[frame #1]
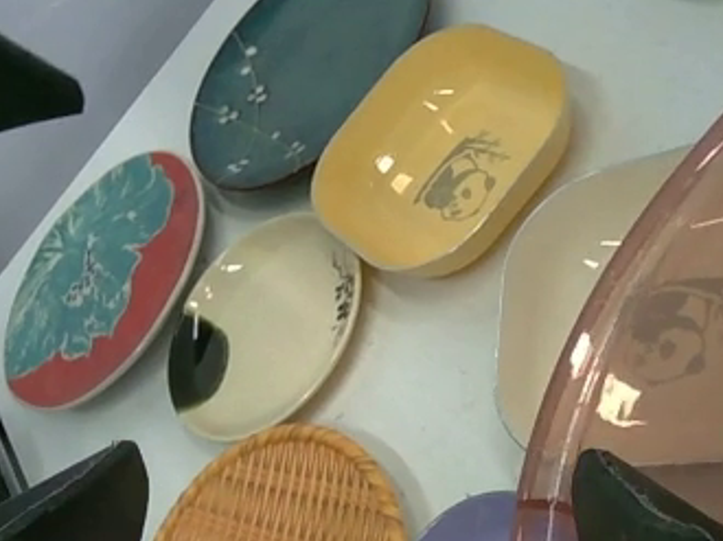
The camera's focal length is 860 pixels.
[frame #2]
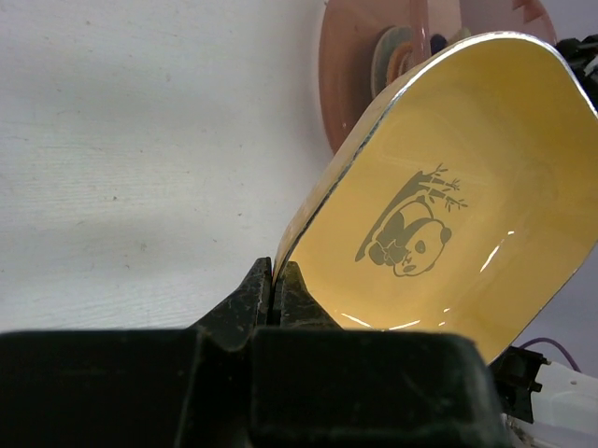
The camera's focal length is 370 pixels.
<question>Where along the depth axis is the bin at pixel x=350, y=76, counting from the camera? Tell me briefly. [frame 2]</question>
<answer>Its depth is about 482 millimetres.</answer>
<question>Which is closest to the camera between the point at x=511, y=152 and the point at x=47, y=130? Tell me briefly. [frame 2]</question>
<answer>That's the point at x=511, y=152.</answer>
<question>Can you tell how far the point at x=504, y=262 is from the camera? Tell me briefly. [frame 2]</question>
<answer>Estimated at 194 millimetres.</answer>
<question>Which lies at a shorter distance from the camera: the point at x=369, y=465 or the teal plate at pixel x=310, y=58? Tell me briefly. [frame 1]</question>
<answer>The point at x=369, y=465 is in front.</answer>
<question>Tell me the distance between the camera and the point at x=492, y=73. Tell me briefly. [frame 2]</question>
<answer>It's about 138 millimetres away.</answer>
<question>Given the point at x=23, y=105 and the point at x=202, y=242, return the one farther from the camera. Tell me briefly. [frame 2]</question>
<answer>The point at x=202, y=242 is the farther one.</answer>
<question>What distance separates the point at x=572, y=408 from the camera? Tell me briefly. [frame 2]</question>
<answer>420 millimetres from the camera.</answer>
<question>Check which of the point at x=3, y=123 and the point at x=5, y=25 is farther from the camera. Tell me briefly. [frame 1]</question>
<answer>It would be the point at x=5, y=25.</answer>
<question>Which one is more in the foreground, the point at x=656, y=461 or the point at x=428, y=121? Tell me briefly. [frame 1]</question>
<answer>The point at x=656, y=461 sits closer.</answer>
